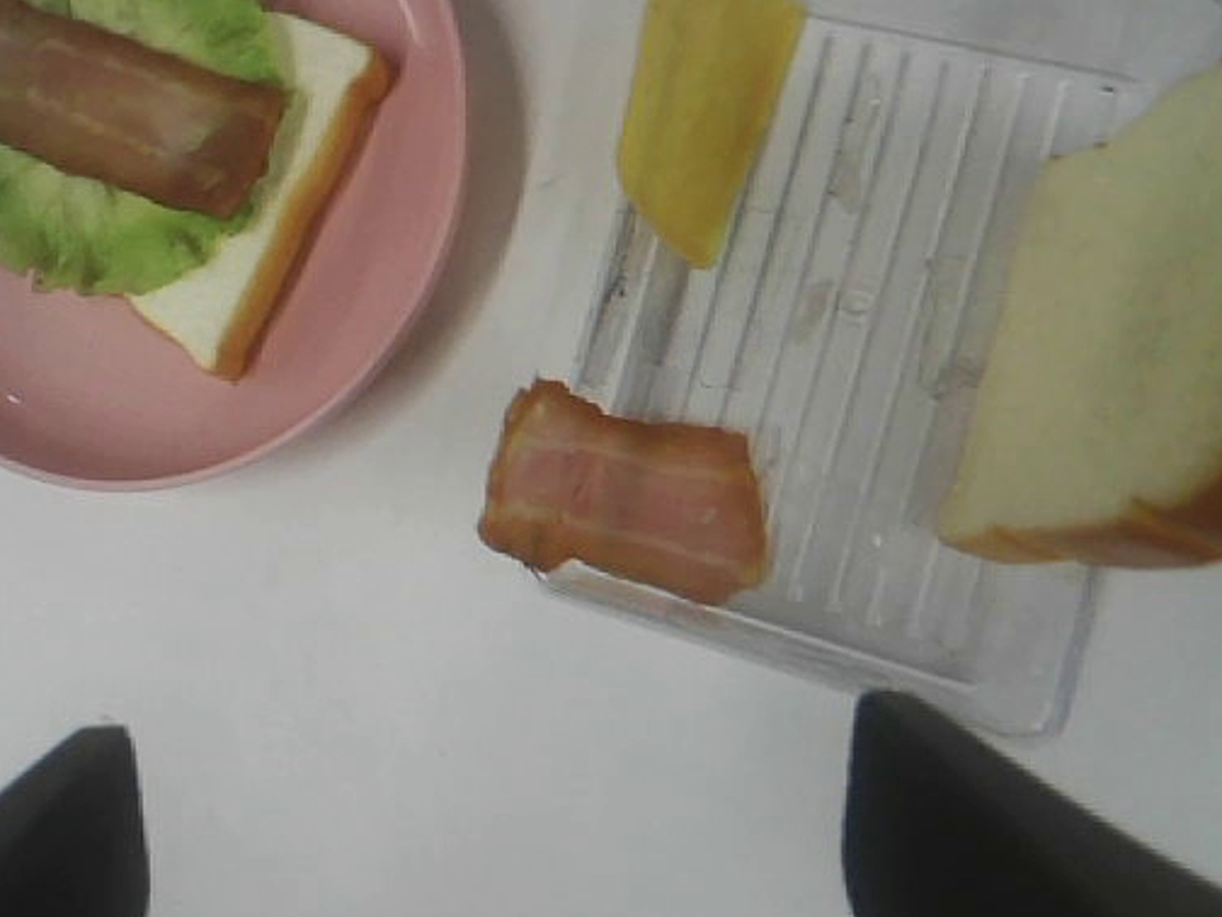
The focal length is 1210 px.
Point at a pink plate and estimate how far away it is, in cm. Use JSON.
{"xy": [54, 384], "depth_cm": 38.1}
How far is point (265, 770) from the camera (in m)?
0.369
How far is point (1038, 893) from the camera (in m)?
0.085
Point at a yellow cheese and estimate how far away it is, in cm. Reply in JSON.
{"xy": [723, 27], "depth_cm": 31.9}
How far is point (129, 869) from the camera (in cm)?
11.5
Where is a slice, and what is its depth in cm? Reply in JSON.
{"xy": [1106, 452], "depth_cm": 24.6}
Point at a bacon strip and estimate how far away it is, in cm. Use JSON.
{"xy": [648, 500], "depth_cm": 34.6}
